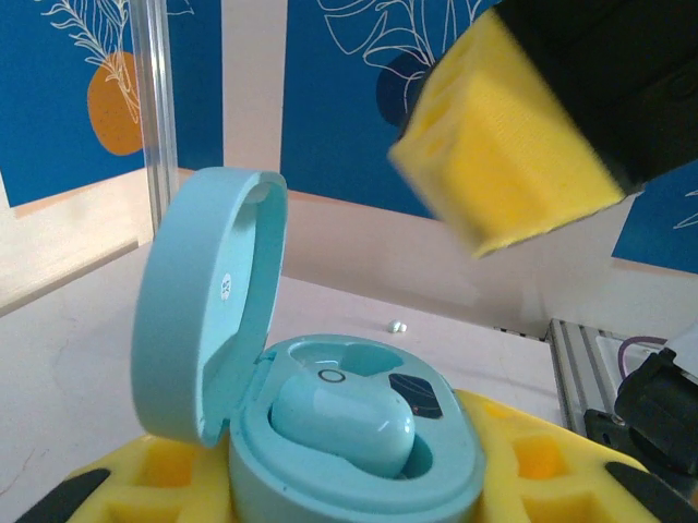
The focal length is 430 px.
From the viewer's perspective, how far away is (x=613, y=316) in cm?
66.9

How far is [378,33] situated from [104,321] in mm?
553

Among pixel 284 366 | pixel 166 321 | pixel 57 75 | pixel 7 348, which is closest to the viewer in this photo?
pixel 166 321

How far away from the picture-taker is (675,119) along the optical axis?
106 mm

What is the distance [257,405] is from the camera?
0.246 ft

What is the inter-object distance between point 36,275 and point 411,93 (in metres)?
0.61

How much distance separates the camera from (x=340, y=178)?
71.4 centimetres

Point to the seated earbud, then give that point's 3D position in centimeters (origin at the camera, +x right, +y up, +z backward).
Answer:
[344, 420], at (-0.1, -2.6, -7.1)

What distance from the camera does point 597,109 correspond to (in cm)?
11.5

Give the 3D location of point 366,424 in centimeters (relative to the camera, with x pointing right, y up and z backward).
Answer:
(0.3, -2.7, -7.0)

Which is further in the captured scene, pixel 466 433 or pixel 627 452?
pixel 627 452

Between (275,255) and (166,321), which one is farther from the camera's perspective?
(275,255)

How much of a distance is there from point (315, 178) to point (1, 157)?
1.399 feet

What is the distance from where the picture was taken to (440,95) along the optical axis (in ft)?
0.33

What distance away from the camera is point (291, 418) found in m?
0.07

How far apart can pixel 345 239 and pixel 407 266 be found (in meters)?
0.12

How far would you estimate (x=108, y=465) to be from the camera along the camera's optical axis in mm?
69

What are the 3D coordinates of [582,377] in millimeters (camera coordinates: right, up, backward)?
(312, -157, -570)
